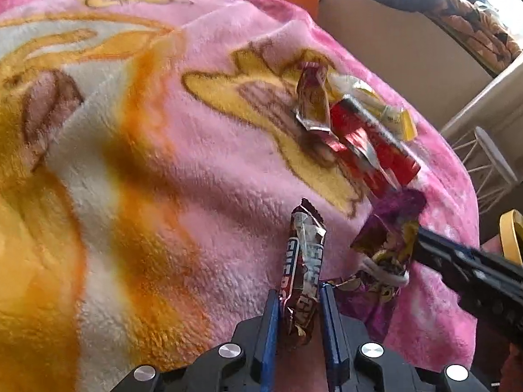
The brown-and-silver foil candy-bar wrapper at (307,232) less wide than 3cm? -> yes
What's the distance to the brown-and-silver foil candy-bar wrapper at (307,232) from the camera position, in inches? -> 5.2in
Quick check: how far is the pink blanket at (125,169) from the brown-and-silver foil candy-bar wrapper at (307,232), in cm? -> 9.6cm
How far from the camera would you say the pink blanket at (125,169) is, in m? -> 0.115m
